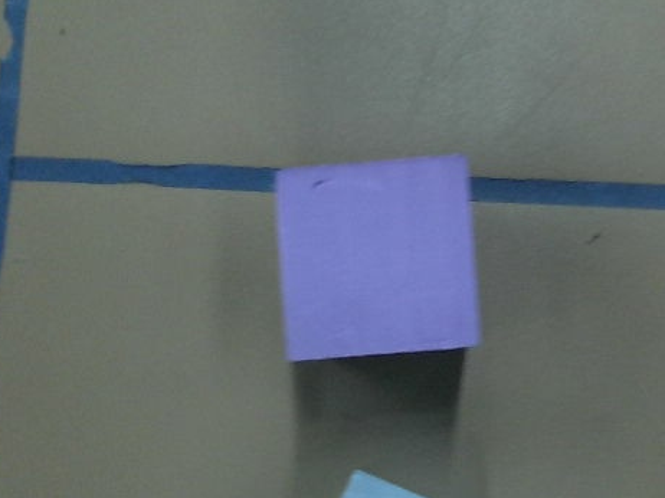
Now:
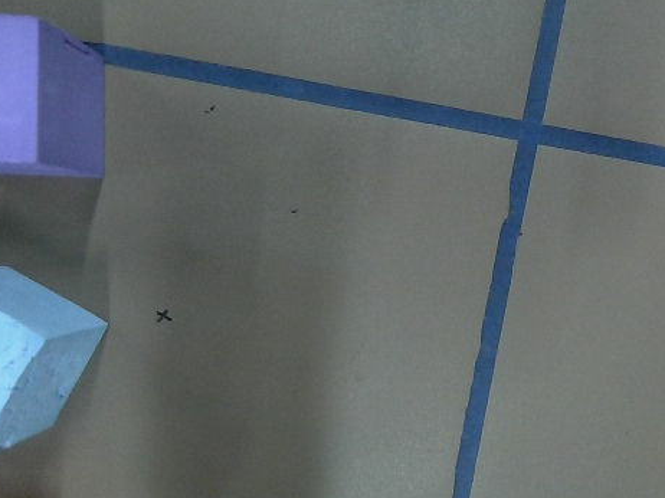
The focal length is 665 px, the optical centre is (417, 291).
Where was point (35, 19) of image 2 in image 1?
[463, 158]
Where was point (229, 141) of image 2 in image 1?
[621, 276]
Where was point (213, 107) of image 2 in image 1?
[596, 236]
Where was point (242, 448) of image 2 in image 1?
out of view
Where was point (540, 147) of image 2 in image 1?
out of view
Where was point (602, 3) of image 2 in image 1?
out of view
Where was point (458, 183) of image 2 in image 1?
out of view
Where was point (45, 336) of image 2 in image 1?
out of view
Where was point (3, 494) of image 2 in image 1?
out of view
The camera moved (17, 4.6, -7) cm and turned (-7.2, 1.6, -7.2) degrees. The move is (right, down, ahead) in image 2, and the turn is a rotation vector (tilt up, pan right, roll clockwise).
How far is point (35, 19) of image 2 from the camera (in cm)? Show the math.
In image 1: (463, 158)
Lens distortion: small
Without the rotation = (463, 158) rotated by (7.2, -1.6, 7.2) degrees = (468, 75)
Parallax in x = 468 - 35 = 433 px
Pixels from centre = 468 - 417 = 51 px
Depth = (focal length * move right - pixels from centre * move ahead) / parallax = (665 * 17 - 51 * (-7)) / 433 = (11305 - (-357)) / 433 = 11662 / 433 = 26.9 cm
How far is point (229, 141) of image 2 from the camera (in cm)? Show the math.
In image 1: (621, 276)
Lens distortion: small
Without the rotation = (621, 276) rotated by (7.2, -1.6, 7.2) degrees = (608, 217)
Parallax in x = 608 - 229 = 379 px
Pixels from centre = 608 - 417 = 191 px
Depth = (focal length * move right - pixels from centre * move ahead) / parallax = (665 * 17 - 191 * (-7)) / 379 = (11305 - (-1337)) / 379 = 12642 / 379 = 33.4 cm
